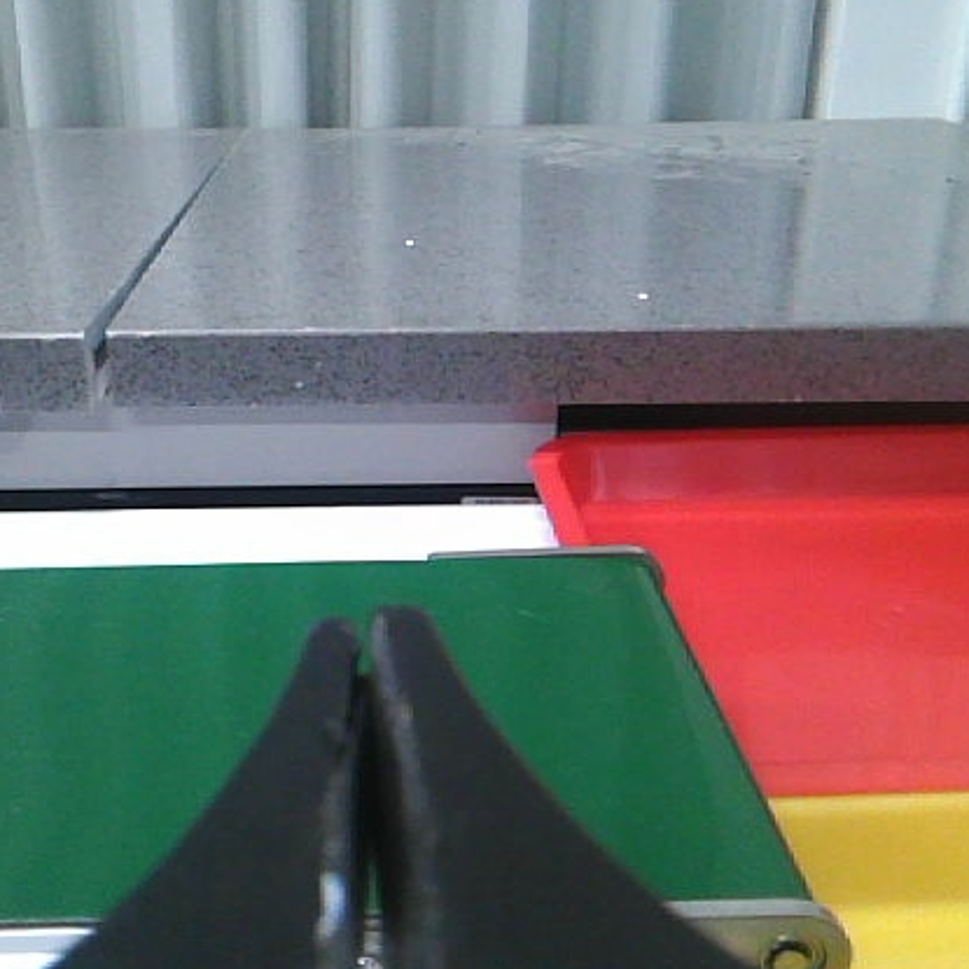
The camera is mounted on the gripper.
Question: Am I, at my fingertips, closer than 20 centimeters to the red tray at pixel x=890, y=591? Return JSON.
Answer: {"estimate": false}

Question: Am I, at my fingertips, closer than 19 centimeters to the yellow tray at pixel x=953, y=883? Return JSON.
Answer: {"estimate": false}

